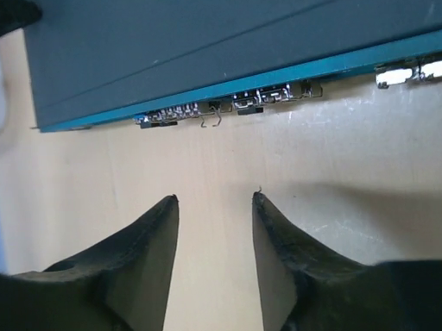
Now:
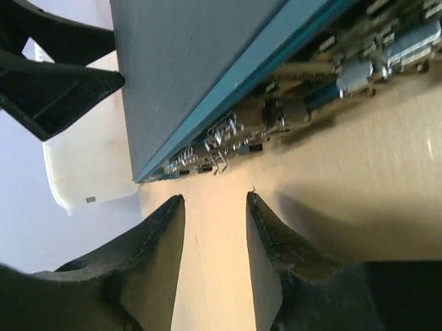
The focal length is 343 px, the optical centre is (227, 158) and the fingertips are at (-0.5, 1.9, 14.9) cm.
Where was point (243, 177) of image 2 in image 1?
[220, 139]
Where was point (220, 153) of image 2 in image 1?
[216, 109]
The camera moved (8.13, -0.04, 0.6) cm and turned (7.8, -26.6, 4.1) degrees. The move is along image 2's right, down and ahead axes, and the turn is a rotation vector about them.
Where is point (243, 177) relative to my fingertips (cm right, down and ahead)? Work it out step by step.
Same point in image 1: (220, 139)
Lens distortion: small
Without the rotation = (220, 139) rotated by (-7.8, 26.6, -4.1) degrees = (391, 181)
Disparity in x = 391 - 243 = 148 px
Pixels from centre = 391 - 227 = 164 px
Depth = (focal length * move right - pixels from centre * move ahead) / disparity = (343 * 8.13 - 164 * 0.6) / 148 = (2788.59 - 98.4) / 148 = 2690.19 / 148 = 18.2 cm
Right of the camera = (x - centre x) * depth / focal length = (243 - 227) * 18.2 / 343 = 0.8 cm
Down from the camera = (y - centre y) * depth / focal length = (177 - 158) * 18.2 / 343 = 1.0 cm
Offset = (right, down, depth) - fingertips = (0.8, 1.0, 18.2) - (-0.5, 1.9, 14.9) = (1.3, -0.9, 3.3) cm
Would the fingertips close on that exact spot? no
